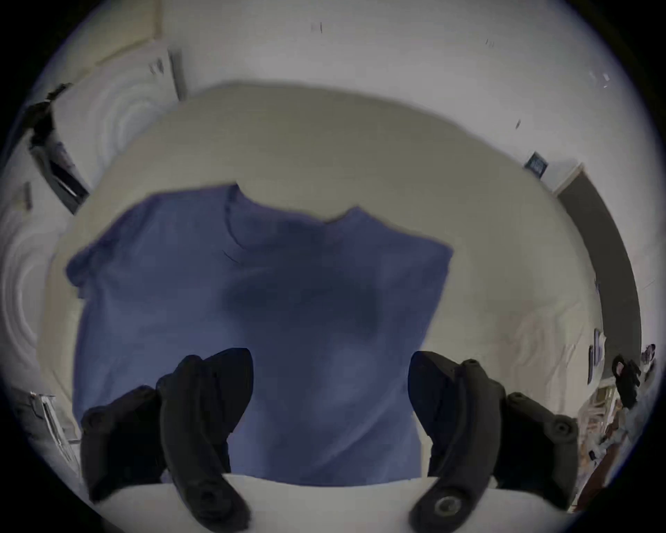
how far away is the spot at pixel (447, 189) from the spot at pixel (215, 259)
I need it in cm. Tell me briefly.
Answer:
Roughly 36.6 cm.
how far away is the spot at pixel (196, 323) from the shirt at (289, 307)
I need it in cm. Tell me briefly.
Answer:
Approximately 9.7 cm.
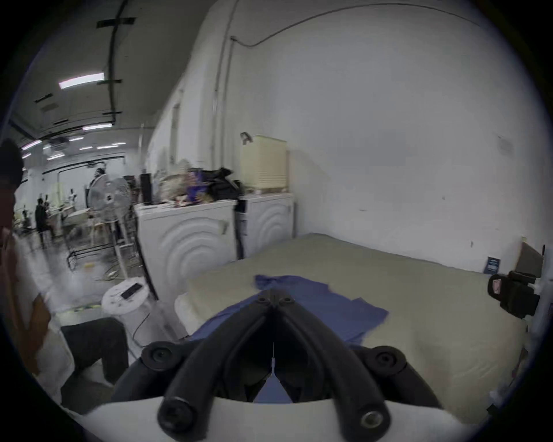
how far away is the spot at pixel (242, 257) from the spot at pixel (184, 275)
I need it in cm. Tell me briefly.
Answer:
Roughly 44.6 cm.
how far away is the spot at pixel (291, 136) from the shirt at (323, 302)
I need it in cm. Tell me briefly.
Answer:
Approximately 146.8 cm.
